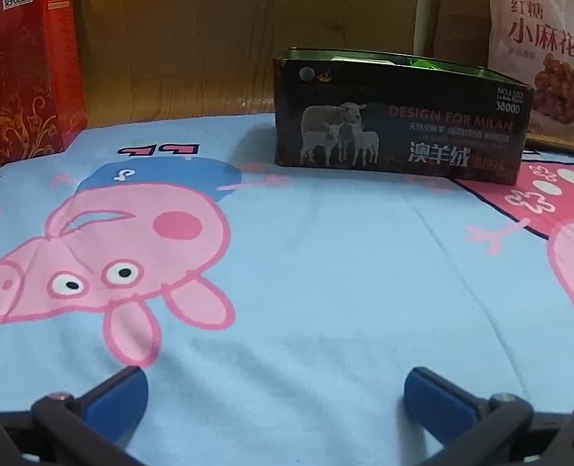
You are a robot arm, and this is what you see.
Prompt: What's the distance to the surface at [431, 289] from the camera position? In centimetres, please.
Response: 19.0cm.

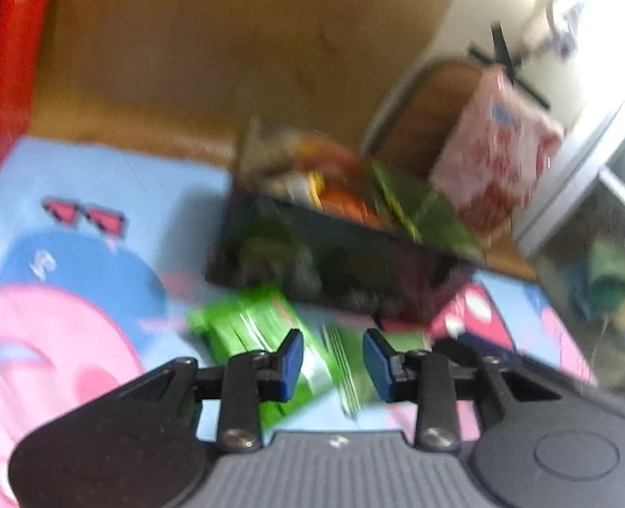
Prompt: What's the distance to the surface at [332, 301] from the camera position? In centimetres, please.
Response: 24.4cm.

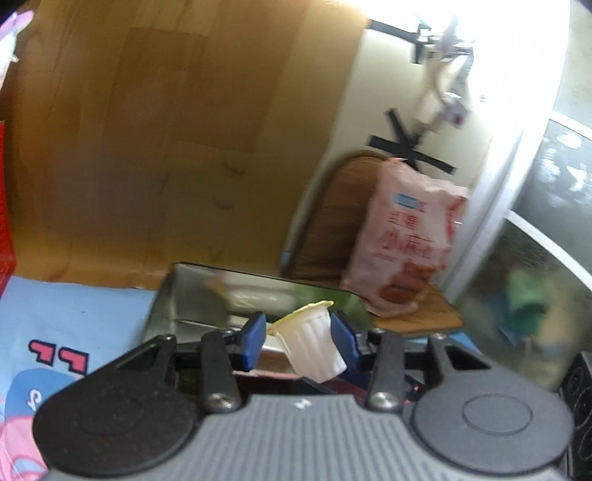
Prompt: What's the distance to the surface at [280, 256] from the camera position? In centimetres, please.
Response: 42.6cm.

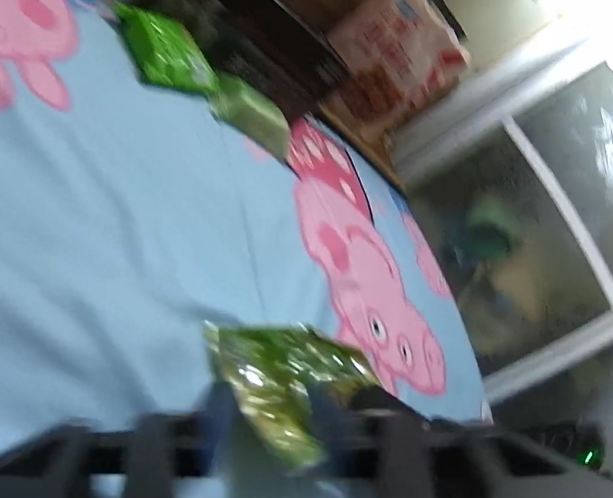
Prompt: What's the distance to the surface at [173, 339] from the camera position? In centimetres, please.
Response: 16.5cm.

